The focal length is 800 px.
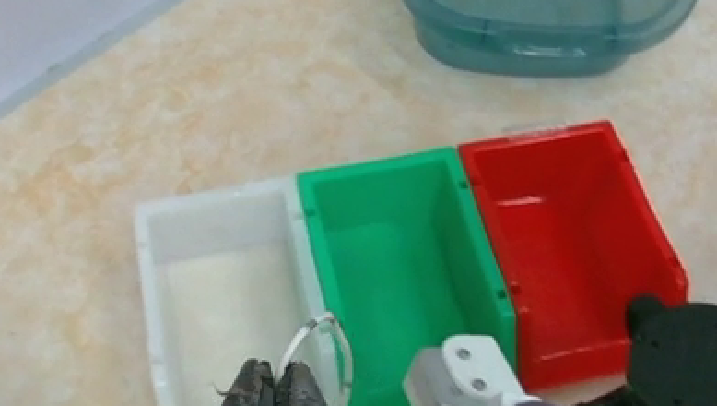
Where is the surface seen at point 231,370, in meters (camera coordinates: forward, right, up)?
(0.582, -0.096, -0.125)

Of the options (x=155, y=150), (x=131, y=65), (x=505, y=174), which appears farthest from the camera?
(x=131, y=65)

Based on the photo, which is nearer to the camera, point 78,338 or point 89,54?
point 78,338

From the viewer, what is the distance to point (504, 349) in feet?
1.770

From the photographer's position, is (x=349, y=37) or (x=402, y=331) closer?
(x=402, y=331)

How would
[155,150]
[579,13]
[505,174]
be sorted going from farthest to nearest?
[579,13] > [155,150] > [505,174]

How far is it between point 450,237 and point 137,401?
26.5 cm

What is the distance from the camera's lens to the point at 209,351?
1.931 ft

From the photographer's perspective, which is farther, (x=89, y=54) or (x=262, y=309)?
(x=89, y=54)

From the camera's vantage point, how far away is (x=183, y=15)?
76.9cm

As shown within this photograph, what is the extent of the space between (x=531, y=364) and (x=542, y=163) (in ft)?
0.531

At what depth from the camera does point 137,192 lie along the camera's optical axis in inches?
26.05

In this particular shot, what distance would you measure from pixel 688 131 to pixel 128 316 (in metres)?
0.496

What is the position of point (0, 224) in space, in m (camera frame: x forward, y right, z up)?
(0.641, -0.300, -0.017)

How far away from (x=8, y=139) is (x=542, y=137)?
1.480 feet

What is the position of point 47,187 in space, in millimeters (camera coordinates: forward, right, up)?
(661, -267, 14)

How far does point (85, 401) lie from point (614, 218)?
1.364ft

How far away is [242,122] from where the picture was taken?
2.315 ft

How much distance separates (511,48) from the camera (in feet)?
2.186

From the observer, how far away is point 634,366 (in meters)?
0.352

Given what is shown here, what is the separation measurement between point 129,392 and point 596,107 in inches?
18.26

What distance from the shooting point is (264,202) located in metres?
0.586

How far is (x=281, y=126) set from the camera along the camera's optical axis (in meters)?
0.706
